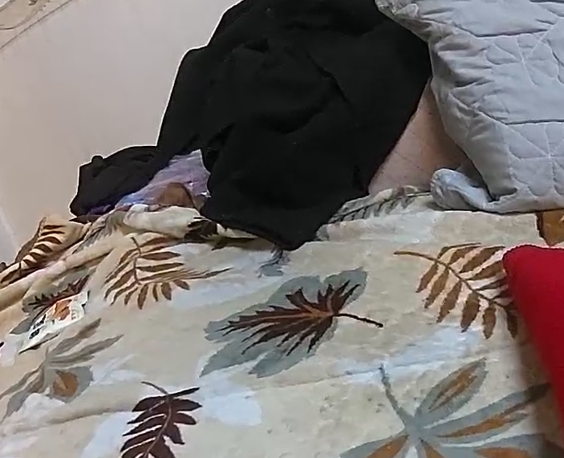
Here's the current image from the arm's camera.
**Question:** Using depth, how far is the surface at 305,7 from the surface at 85,151?
A) 60 centimetres B) 86 centimetres C) 122 centimetres
**Answer:** A

**Question:** which one closer to camera, the surface at 85,151 or the surface at 124,423?
A) the surface at 85,151 B) the surface at 124,423
**Answer:** B

**Question:** How much distance separates the camera from the surface at 43,444?
A) 62 centimetres B) 36 centimetres
**Answer:** B

**Question:** Does the gap between the lens and the surface at 305,7 exceed 30 centimetres?
A) No B) Yes
**Answer:** B

